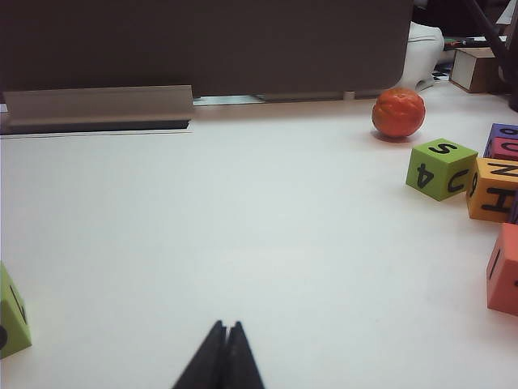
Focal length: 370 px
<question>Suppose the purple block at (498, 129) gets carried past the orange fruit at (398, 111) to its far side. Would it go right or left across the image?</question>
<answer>Left</answer>
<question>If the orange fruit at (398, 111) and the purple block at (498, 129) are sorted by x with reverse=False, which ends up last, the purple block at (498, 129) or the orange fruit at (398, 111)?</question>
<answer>The purple block</answer>
